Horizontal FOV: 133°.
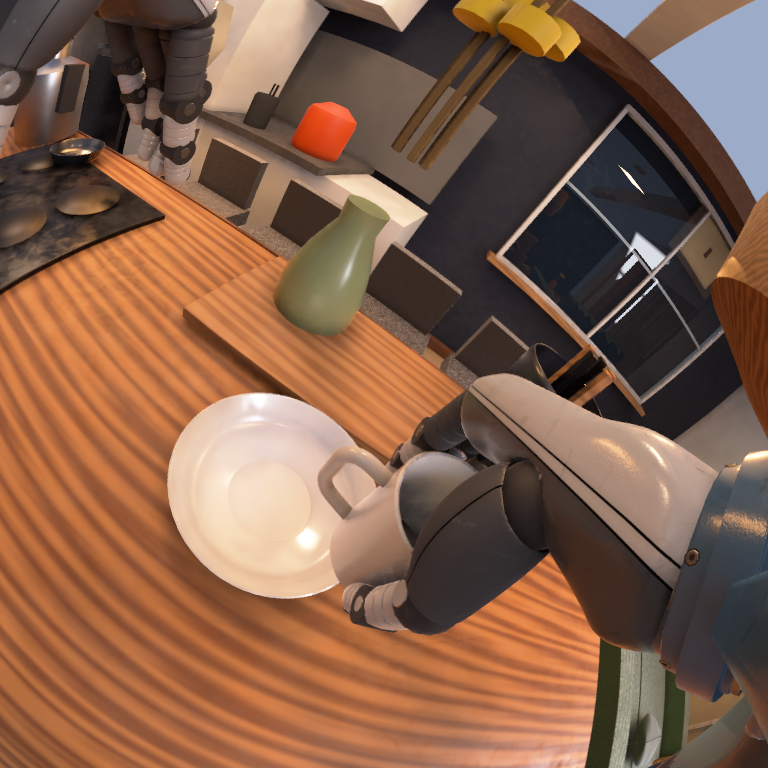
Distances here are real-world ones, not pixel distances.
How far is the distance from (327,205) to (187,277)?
78.6 cm

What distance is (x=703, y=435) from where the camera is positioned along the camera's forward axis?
6.878 ft

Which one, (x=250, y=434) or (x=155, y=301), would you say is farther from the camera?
(x=155, y=301)

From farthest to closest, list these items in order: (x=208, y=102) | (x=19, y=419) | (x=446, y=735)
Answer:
(x=208, y=102) → (x=446, y=735) → (x=19, y=419)

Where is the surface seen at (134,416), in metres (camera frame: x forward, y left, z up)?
(0.321, 0.303, -0.040)

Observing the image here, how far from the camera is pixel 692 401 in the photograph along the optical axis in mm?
2163

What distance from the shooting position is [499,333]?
3.948 ft

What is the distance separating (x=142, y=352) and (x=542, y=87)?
2.532 metres

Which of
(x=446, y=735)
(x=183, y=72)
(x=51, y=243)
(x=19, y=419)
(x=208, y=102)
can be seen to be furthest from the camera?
(x=208, y=102)

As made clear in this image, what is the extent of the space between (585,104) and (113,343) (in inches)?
104.01

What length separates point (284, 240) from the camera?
47.56 inches

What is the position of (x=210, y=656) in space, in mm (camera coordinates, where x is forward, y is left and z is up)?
(214, 171, -268)

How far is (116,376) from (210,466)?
18.3 centimetres

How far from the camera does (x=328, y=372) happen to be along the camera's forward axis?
20.37 inches

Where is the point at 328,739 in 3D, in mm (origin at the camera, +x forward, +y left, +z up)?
(201, 59, -380)

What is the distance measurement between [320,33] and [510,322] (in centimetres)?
262.3

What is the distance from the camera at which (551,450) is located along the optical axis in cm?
8.9

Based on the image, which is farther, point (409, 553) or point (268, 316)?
point (268, 316)

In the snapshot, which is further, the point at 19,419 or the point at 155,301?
the point at 155,301

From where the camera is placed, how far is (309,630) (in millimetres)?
286

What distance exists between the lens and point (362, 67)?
1.429m

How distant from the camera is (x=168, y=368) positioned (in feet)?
1.265

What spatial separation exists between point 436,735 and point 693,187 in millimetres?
2927
